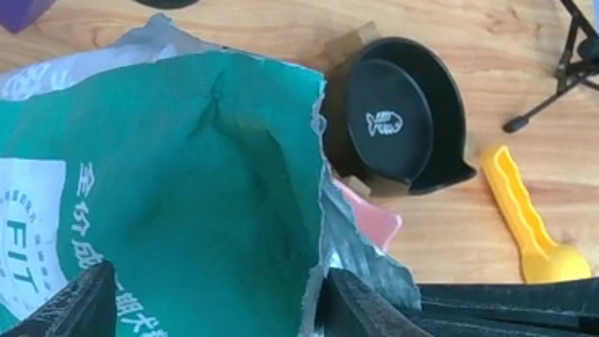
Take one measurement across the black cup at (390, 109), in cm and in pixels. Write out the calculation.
Actual span ≈ 12.6 cm
Edge pixels: (377, 41), (407, 193)
Span in pixels = √((407 - 377)² + (193 - 41)²) = 155 px
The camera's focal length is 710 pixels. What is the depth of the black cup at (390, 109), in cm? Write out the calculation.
Distance = focal length · actual span / span in pixels = 710 · 12.6 / 155 = 57.7 cm
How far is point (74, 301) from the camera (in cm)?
11.8
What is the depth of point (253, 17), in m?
0.56
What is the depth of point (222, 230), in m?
0.16
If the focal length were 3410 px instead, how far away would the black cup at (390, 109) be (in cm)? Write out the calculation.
Distance = focal length · actual span / span in pixels = 3410 · 12.6 / 155 = 277.2 cm
